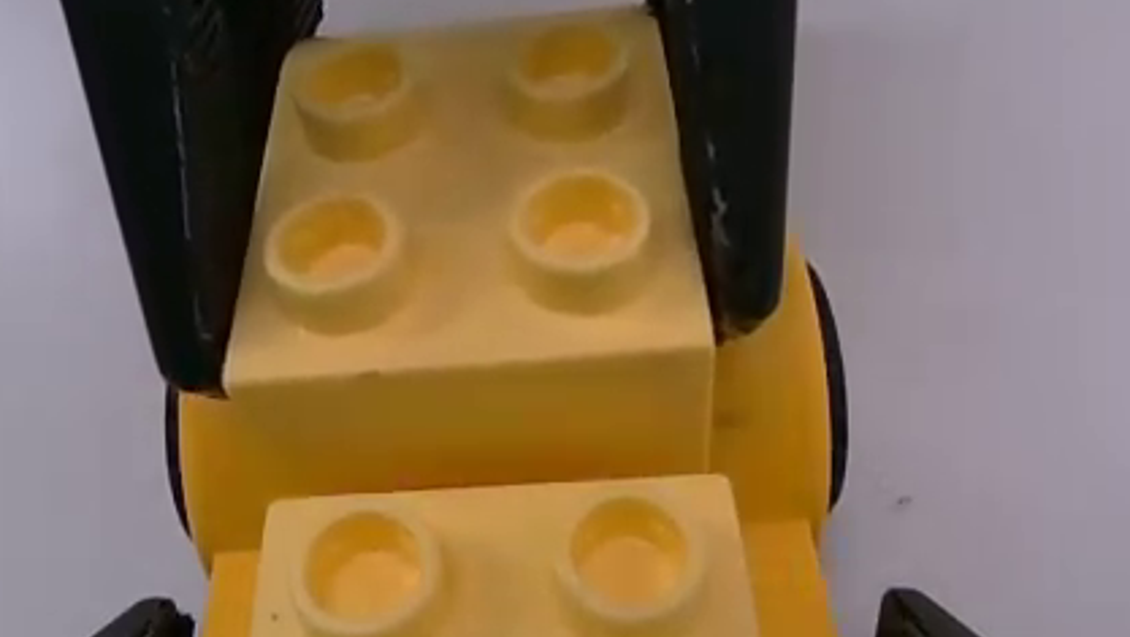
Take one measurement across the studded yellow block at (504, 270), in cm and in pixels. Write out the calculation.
Physical size ≈ 3.4 cm
Edge pixels: (241, 298), (694, 251)
Apparent size = sqrt((694 - 241)^2 + (298 - 251)^2) = 455 px
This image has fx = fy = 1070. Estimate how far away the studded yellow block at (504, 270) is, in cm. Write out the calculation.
Depth = focal length * physical size / apparent size = 1070 * 3.4 / 455 = 8.0 cm
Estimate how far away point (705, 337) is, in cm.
7.3
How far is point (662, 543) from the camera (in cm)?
6.7
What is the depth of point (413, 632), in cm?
6.2
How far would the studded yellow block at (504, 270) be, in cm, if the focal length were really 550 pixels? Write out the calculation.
Depth = focal length * physical size / apparent size = 550 * 3.4 / 455 = 4.1 cm
